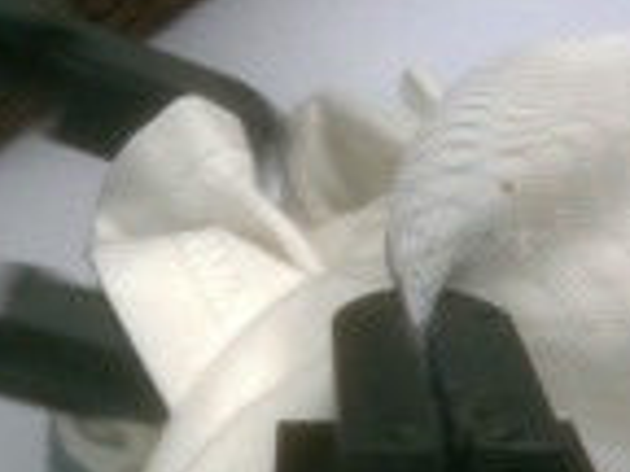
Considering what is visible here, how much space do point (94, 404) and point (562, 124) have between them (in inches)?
3.39

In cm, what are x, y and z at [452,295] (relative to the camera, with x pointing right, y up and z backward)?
(1.7, -0.7, -11.7)

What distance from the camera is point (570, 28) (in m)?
0.345

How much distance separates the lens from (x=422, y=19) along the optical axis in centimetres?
35.8

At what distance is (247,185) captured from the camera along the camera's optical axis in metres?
0.167

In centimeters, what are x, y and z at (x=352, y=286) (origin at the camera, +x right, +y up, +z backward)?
(0.5, -0.7, -13.9)

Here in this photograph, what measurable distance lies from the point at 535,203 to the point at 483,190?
0.011 metres

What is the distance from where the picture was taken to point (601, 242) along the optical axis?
0.483ft

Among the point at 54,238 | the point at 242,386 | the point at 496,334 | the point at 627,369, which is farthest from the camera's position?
the point at 54,238

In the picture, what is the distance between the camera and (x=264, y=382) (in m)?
0.124

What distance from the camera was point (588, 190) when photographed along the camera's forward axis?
5.81 inches

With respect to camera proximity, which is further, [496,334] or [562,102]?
[562,102]

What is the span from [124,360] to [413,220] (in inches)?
2.05

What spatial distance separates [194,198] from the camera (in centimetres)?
16.3

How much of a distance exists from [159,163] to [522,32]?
0.219 meters

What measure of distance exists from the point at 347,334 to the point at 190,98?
3.23 inches

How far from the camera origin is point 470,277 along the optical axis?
13.2 cm

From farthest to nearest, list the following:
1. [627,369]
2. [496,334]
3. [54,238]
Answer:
1. [54,238]
2. [627,369]
3. [496,334]

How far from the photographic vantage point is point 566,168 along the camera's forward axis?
14.5 centimetres

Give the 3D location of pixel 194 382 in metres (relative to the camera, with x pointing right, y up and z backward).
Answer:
(-0.017, -0.021, -0.132)

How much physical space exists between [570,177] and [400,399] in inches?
2.83

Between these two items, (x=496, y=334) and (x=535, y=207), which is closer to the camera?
(x=496, y=334)
